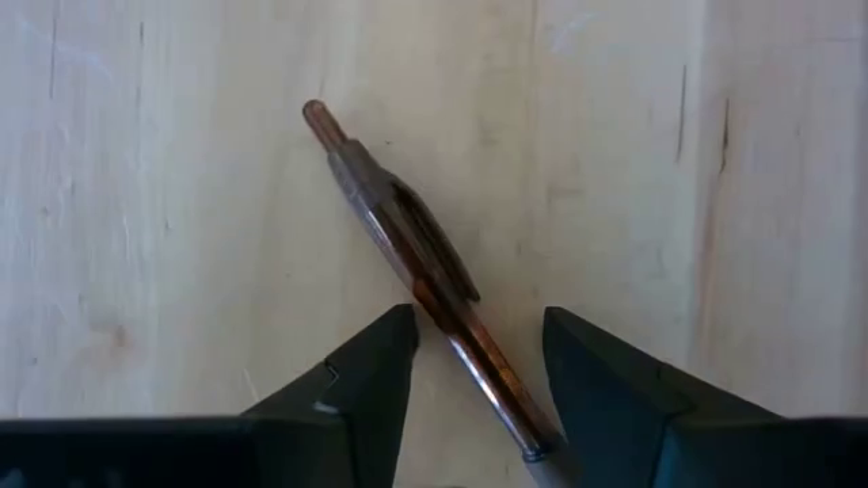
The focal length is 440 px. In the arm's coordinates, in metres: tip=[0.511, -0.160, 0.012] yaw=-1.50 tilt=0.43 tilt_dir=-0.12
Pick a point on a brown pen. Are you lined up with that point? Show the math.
Brown pen: pixel (407, 244)
Going straight down, the gripper lands at: (478, 325)
Offset right in the picture ≈ -0.018 m
Offset up in the picture ≈ 0.019 m
Picture right, in the arm's axes = (cos(yaw), sin(yaw)) = (cos(-1.50), sin(-1.50)) = (0.071, -0.997)
Picture up, in the arm's axes = (-sin(yaw), cos(yaw)) = (0.997, 0.071)
Move = offset right × picture right + offset up × picture up = -0.018 × (0.071, -0.997) + 0.019 × (0.997, 0.071) = (0.018, 0.019) m
New position = tip + move = (0.511, -0.160) + (0.018, 0.019) = (0.529, -0.141) m
Length of the move = √(0.018² + 0.019²) = 0.026 m
Lined up (within 0.02 m)? 0.026 ≥ 0.02, so no
